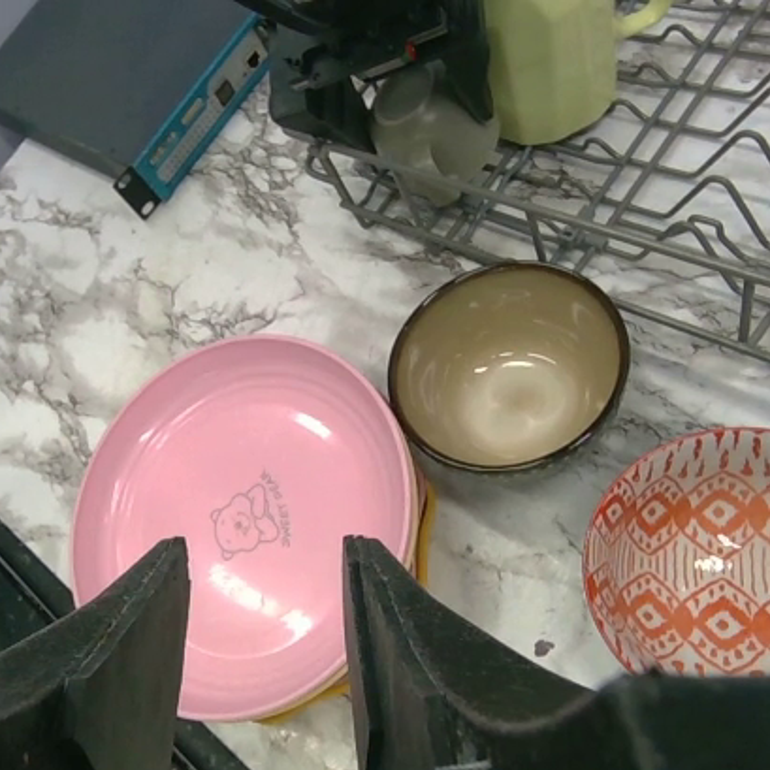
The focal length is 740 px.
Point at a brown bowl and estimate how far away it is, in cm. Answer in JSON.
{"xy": [511, 362], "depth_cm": 39.7}
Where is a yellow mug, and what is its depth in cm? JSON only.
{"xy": [552, 48], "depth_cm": 39.1}
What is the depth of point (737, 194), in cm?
38.6
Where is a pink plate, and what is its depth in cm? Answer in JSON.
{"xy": [260, 450], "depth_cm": 40.2}
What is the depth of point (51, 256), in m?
0.628
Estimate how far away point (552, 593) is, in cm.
35.9
